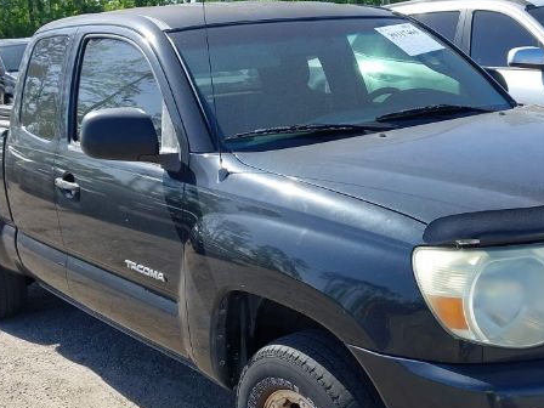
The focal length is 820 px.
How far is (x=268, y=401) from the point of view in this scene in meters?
2.74

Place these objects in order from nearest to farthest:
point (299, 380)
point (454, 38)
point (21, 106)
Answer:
point (299, 380) → point (21, 106) → point (454, 38)

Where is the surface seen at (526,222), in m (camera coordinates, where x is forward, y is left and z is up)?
(2.16, -0.69, -0.05)

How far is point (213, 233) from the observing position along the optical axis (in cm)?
288

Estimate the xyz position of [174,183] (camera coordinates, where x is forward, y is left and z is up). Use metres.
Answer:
(3.13, 0.36, 0.07)

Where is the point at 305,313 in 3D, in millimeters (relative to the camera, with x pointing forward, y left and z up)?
(2498, -102, -337)

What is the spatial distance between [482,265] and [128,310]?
1905mm

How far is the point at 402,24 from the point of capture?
160 inches

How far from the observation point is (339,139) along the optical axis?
3122mm

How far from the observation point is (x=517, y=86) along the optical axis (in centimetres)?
679

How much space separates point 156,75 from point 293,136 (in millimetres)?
639

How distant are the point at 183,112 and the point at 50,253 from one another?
1.42 m

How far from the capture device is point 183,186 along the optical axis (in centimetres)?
308

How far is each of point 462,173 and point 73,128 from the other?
2.09 m

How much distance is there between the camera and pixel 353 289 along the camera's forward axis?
2.30 metres

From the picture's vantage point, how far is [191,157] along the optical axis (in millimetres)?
3082

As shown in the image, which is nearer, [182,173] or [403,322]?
[403,322]

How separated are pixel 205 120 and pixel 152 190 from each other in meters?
0.35

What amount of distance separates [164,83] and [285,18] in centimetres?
74

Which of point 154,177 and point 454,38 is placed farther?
point 454,38

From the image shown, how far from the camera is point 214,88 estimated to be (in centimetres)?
327

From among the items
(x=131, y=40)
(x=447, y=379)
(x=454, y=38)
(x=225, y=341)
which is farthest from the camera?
(x=454, y=38)
